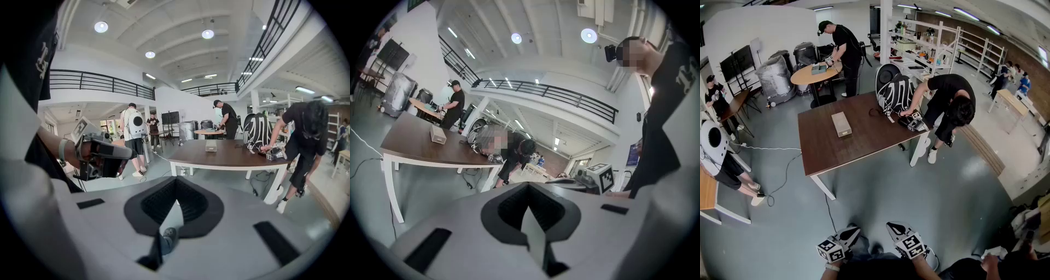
| direct distance the box located at (210, 146)–the desk located at (236, 154) | 28 cm. |
| the surface at (151, 67) camera distance | 496 cm. |
| the desk located at (236, 154) depth from viewpoint | 71 cm. |
| closer: the surface at (196, 158) or the surface at (173, 66) | The surface at (196, 158). |
| farther target (the surface at (204, 70), the box located at (210, 146)) | The surface at (204, 70). |
| point-to-point distance the surface at (158, 99)–the surface at (204, 70) | 512 cm. |
| distance from camera to the surface at (158, 99) | 553 cm. |
